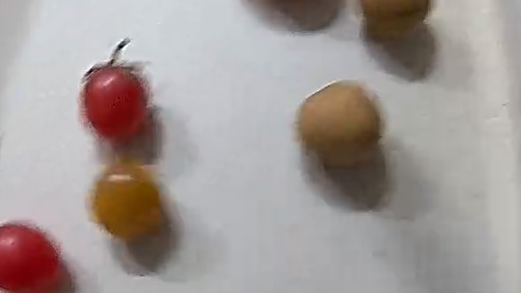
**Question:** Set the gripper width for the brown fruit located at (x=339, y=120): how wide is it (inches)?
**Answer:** Best guess: 0.9 in.

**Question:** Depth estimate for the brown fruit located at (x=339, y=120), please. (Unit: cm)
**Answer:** About 15.0 cm from the camera.

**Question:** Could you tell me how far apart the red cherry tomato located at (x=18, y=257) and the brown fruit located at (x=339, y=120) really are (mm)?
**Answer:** They're about 97 mm apart.

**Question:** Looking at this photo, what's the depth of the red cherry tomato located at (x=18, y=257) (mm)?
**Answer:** The red cherry tomato located at (x=18, y=257) sits about 139 mm away.

